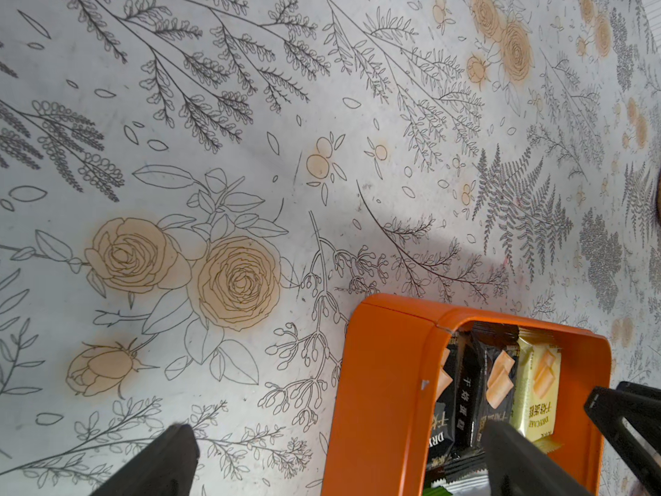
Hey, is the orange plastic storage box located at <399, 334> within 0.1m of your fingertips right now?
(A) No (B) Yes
B
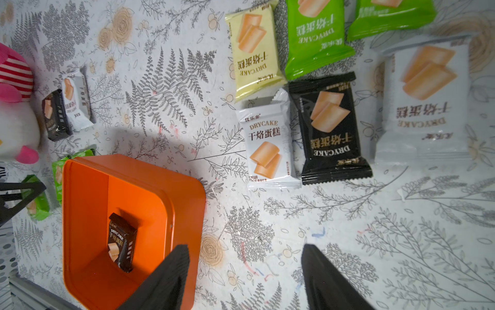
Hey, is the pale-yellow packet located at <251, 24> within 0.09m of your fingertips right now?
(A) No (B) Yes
A
